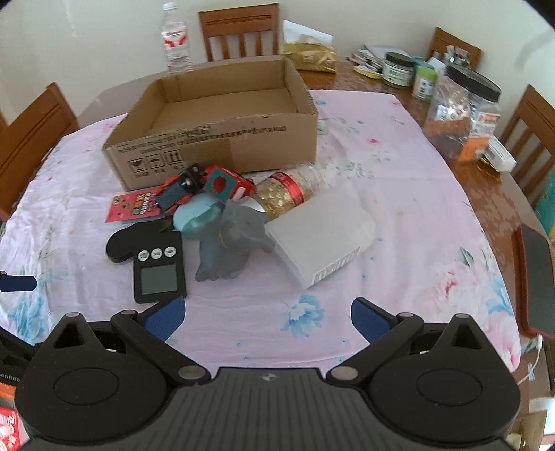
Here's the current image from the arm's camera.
**Depth of the spot at pixel [328, 239] from the viewer (millimetres)? Reply in plain English.**
Close to 209 millimetres.

**how far away is the spot at pixel [271, 280] from the spot at pixel [141, 295]
In millimetres, please. Reply in plain English.**
Straight line: 121 millimetres.

**which is deeper the spot at pixel [131, 68] or the spot at pixel [271, 280]
Reply in plain English.**
The spot at pixel [131, 68] is deeper.

**Which is nearer in depth, the spot at pixel [94, 126] or the spot at pixel [141, 295]? Reply in plain English.**
The spot at pixel [141, 295] is closest.

**What is the distance between the camera and the spot at pixel [389, 108] (millimetres)? Reply in plain English.**
Close to 406 millimetres.

**Find the real distance, not the image one, between the spot at pixel [389, 108] and the spot at pixel [121, 130]. In millimetres, please. Reply in plain English.**
Roughly 453 millimetres.

**From the viewpoint of this shot, is the spot at pixel [121, 130] under 200 millimetres away? Yes or no?**
no

**How far is the spot at pixel [328, 239] from the spot at pixel [94, 126] (millimetres)? Reply in plain English.**
They're about 554 millimetres apart.

